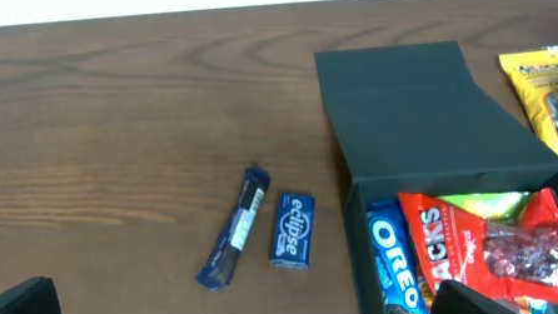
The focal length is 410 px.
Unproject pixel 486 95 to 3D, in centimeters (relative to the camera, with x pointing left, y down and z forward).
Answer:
(-25.8, -7.7, 53.4)

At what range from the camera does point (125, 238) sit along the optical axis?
450 millimetres

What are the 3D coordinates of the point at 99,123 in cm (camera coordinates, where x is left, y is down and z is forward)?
(24.2, -4.6, 52.8)

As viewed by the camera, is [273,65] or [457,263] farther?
[273,65]

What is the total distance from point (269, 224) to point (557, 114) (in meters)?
0.357

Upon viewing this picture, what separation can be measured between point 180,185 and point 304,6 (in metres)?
0.345

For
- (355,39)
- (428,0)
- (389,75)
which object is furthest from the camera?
(428,0)

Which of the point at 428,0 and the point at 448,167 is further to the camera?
the point at 428,0

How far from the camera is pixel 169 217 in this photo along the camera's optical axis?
1.521ft

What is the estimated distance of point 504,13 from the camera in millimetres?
623

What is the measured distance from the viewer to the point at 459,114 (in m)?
0.495

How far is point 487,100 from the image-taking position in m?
0.521

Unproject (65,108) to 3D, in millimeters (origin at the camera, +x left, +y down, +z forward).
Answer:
(298, -68, 541)

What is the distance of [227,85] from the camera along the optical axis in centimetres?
55.8

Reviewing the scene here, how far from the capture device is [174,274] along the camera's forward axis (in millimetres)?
431

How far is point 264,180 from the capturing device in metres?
0.471

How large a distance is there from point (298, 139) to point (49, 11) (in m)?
0.470

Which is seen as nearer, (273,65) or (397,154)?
(397,154)

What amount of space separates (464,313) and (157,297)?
0.391 metres

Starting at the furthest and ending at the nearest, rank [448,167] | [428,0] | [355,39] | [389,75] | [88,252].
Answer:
[428,0] > [355,39] > [389,75] > [88,252] > [448,167]

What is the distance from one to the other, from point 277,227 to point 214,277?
8.3 centimetres

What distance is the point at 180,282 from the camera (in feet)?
1.402

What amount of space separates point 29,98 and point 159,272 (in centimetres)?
33.2
